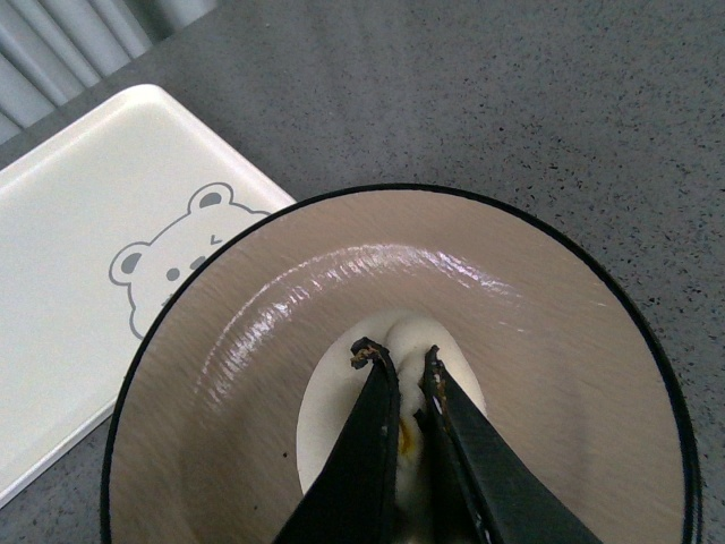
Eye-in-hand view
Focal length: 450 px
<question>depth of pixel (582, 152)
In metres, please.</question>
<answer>0.27 metres from the camera.</answer>
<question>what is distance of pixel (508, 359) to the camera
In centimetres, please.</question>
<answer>19 centimetres.</answer>
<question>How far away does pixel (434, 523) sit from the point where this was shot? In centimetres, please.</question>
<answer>I'd say 8 centimetres.</answer>
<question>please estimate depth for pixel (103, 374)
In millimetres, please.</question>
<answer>Looks like 261 millimetres.</answer>
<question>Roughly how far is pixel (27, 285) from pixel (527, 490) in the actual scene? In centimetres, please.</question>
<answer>Looks like 37 centimetres.</answer>
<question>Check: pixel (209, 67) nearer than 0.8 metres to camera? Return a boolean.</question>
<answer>True</answer>
